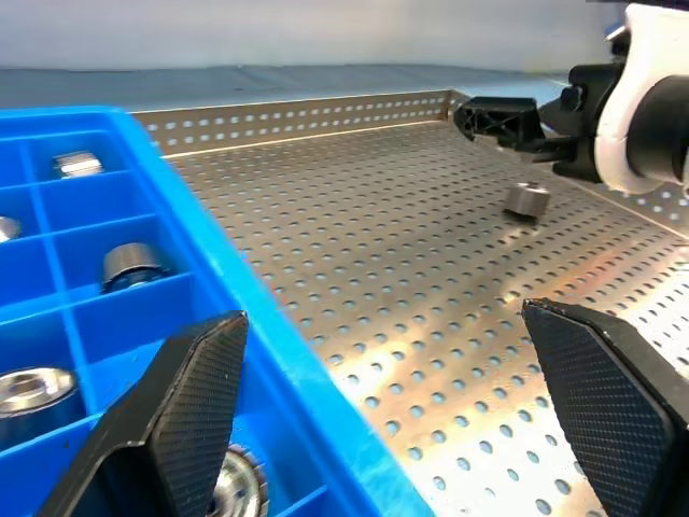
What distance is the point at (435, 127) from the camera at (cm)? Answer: 55.9
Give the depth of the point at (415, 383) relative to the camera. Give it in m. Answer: 0.225
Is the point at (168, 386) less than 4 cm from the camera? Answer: No
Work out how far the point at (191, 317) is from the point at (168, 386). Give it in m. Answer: 0.145
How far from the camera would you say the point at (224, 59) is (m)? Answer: 0.616
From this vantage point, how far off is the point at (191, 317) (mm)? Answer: 204
